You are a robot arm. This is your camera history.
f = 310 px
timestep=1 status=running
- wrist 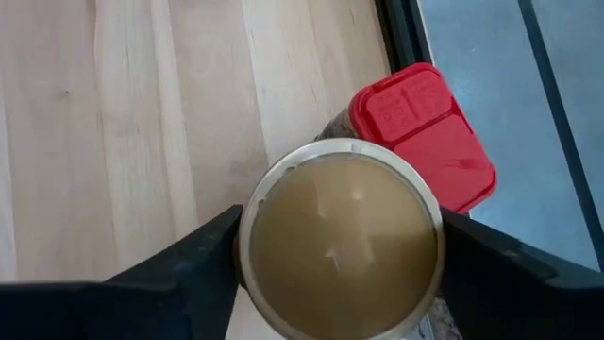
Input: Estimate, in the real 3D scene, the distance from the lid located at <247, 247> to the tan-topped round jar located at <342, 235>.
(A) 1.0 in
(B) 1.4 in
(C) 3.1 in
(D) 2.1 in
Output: (A)
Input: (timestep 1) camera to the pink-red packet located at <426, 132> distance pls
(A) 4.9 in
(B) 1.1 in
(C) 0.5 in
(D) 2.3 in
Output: (A)
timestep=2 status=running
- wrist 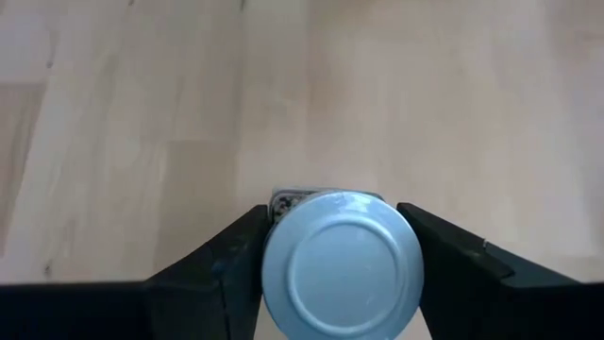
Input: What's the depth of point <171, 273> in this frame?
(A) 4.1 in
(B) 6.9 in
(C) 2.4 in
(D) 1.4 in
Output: (C)
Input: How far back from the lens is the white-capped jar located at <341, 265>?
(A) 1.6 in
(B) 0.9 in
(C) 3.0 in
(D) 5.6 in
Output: (C)
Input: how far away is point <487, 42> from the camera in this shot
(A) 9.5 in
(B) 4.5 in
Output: (A)
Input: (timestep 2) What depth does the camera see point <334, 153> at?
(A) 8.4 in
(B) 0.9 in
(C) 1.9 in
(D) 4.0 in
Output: (A)
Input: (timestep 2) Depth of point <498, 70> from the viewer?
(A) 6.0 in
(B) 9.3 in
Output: (B)
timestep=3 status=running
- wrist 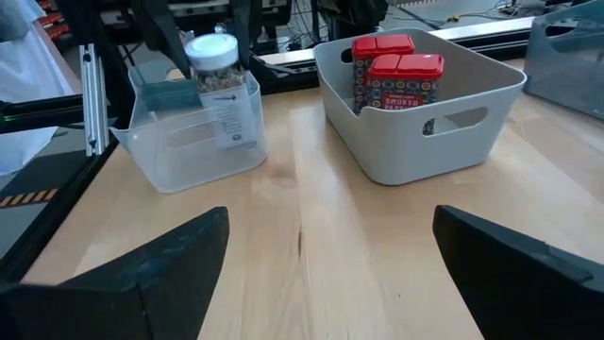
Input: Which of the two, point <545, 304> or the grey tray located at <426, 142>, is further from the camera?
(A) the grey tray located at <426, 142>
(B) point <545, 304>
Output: (A)
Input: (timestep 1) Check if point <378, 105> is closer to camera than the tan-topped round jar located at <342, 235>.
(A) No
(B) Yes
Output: (A)
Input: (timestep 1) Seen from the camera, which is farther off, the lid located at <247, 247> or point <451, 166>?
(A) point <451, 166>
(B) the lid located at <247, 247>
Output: (A)
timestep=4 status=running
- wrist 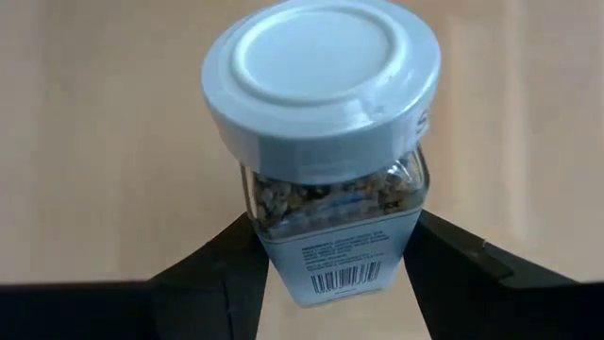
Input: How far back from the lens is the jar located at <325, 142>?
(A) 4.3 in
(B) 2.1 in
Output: (B)
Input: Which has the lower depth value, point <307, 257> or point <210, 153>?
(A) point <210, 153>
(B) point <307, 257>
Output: (B)
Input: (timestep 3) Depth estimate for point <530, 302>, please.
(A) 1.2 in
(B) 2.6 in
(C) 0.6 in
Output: (B)
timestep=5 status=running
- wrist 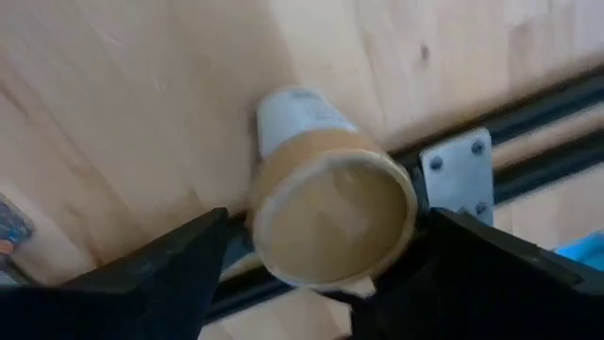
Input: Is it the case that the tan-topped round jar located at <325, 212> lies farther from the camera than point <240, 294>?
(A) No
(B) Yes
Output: (A)
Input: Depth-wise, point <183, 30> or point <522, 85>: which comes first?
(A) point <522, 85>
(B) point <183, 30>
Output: (B)
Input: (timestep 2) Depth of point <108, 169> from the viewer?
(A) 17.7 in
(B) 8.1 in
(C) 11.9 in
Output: (B)
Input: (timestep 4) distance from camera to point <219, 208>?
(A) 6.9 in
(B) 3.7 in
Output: (A)
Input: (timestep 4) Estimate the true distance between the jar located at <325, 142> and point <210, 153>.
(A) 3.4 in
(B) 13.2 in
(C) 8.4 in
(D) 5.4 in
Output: (D)
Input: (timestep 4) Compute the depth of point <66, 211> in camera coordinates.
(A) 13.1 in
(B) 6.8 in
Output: (B)
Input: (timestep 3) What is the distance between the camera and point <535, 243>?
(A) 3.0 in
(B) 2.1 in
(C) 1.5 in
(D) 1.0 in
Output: (A)
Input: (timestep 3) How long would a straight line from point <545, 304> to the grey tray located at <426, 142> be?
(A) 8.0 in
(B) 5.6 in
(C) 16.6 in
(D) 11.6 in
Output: (A)
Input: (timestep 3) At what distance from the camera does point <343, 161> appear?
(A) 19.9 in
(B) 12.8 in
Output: (B)
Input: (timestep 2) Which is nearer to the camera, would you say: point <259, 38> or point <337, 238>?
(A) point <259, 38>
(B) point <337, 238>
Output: (B)
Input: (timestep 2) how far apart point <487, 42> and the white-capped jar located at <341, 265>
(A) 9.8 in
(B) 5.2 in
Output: (A)
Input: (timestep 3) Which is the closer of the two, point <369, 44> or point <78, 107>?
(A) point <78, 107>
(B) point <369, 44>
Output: (B)
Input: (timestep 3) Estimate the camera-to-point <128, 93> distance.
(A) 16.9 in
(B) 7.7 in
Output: (A)
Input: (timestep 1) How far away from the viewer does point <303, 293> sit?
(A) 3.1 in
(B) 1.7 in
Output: (A)
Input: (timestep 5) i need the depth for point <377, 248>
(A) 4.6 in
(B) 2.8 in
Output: (A)
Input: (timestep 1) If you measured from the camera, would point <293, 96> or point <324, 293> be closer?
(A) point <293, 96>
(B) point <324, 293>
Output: (B)
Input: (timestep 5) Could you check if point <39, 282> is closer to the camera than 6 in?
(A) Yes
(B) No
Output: (B)
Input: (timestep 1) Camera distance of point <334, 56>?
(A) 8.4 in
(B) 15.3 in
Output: (A)
